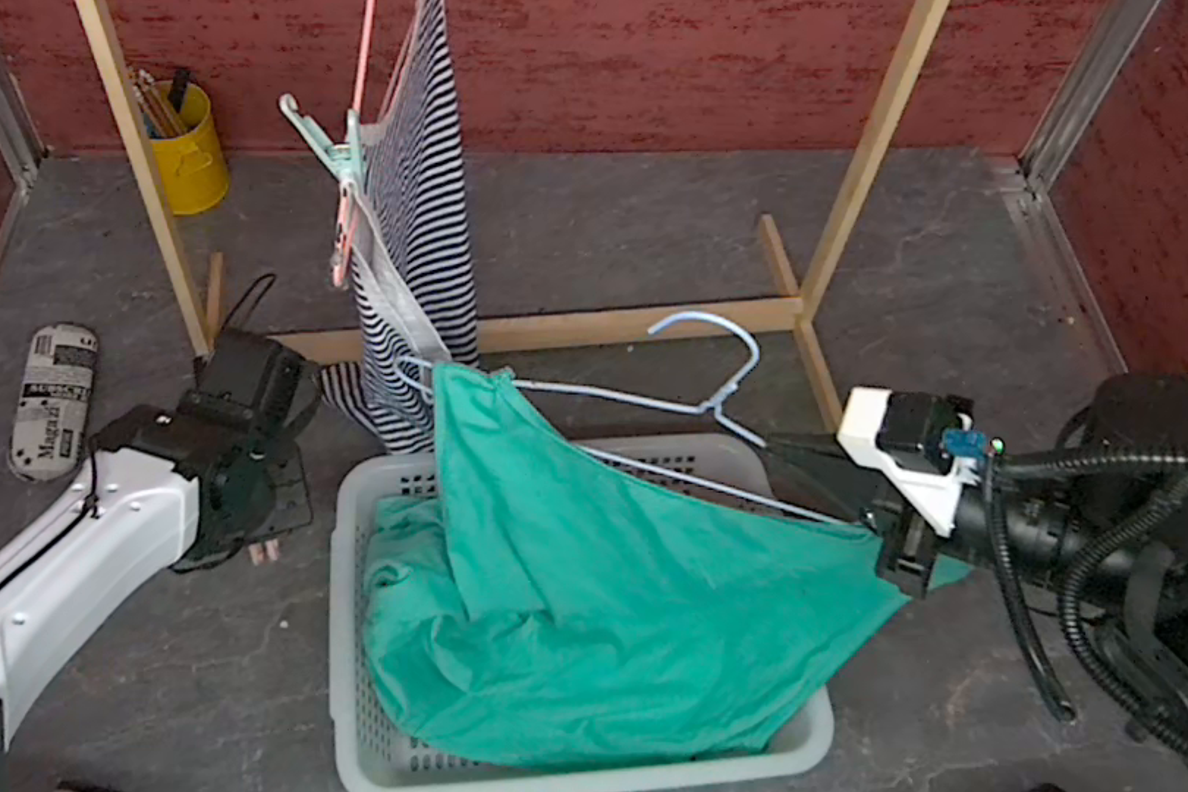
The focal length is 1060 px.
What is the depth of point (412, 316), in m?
0.739
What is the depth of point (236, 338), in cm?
70.6
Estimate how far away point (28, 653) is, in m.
0.473
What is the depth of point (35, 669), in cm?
48.2
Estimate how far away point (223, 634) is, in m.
0.886
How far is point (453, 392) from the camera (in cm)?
70.4
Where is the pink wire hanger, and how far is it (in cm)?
(341, 244), 59.2 cm
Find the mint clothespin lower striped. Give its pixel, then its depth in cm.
(346, 160), 60.7 cm
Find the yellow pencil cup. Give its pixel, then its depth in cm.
(194, 181), 113.3 cm
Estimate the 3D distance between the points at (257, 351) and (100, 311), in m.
0.467
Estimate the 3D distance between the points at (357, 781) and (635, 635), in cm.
24.4
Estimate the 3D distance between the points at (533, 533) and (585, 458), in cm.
9.5
